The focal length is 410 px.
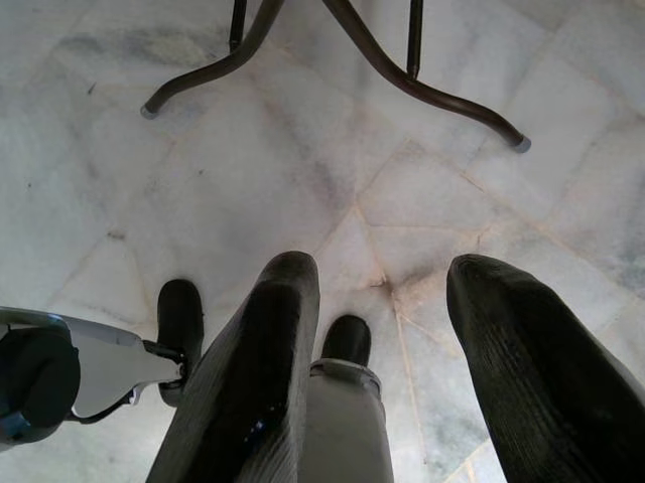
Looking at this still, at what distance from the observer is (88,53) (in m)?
0.739

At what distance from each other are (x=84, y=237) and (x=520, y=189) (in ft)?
2.410

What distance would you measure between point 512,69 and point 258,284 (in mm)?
741

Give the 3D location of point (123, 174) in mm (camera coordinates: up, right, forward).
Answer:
(109, -350, 702)

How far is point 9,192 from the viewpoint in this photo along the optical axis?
28.08 inches

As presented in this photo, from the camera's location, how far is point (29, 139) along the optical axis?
72.4cm

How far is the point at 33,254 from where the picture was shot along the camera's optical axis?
69.4 centimetres

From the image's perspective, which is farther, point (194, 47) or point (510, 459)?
point (194, 47)

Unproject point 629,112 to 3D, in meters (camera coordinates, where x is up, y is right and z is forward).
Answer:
(0.205, 0.497, 0.665)

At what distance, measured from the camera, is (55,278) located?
68.6 cm

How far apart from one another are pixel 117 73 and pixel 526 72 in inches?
28.09

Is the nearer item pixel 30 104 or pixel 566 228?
pixel 566 228

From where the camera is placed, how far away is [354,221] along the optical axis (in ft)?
2.182

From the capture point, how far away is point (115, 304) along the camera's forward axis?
674 millimetres

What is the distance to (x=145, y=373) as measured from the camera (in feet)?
1.619

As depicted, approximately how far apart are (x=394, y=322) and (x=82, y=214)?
0.560 meters

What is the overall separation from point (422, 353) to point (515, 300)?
597 millimetres

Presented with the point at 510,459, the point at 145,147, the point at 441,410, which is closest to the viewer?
the point at 510,459

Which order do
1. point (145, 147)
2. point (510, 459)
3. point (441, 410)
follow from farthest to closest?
point (145, 147), point (441, 410), point (510, 459)

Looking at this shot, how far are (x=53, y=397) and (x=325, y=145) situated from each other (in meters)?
0.509

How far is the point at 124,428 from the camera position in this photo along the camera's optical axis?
64.7 cm

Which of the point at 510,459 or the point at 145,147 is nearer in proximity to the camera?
the point at 510,459

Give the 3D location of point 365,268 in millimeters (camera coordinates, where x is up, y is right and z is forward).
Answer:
(-50, 64, 654)
